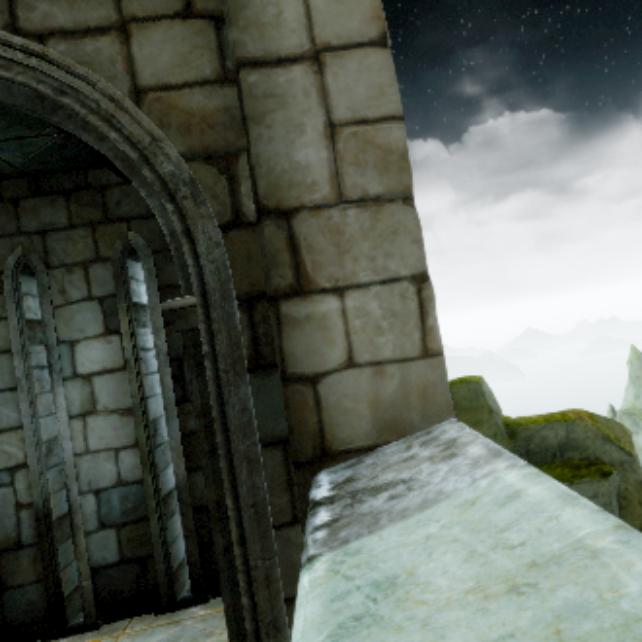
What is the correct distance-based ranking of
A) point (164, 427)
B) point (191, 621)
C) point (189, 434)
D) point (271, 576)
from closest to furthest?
point (271, 576)
point (191, 621)
point (189, 434)
point (164, 427)

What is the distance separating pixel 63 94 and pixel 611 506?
5.08 metres

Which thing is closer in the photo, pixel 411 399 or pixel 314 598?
pixel 314 598

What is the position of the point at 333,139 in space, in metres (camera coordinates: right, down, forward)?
(0.07, -0.82, 2.77)

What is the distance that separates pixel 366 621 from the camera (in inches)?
46.5

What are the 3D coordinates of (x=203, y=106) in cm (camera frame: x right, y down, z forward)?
(-56, -106, 315)

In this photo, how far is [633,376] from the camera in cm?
7023

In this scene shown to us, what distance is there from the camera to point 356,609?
125 cm

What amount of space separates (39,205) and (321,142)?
4567 millimetres

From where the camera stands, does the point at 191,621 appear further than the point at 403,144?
Yes

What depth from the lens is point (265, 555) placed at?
117 inches

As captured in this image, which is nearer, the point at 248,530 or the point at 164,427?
the point at 248,530

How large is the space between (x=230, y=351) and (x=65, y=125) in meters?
1.38

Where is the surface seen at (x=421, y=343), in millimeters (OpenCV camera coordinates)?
(458, 97, 2740)

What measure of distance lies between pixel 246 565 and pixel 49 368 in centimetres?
411

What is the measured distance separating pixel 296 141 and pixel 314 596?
195cm

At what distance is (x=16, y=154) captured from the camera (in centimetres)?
582

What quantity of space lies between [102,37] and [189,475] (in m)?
4.28

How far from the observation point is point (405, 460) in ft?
7.55

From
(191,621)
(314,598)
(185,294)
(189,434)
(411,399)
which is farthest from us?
(189,434)

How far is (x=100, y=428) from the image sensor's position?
6398 mm

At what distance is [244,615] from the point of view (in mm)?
3040

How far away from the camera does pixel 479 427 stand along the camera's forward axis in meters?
5.81
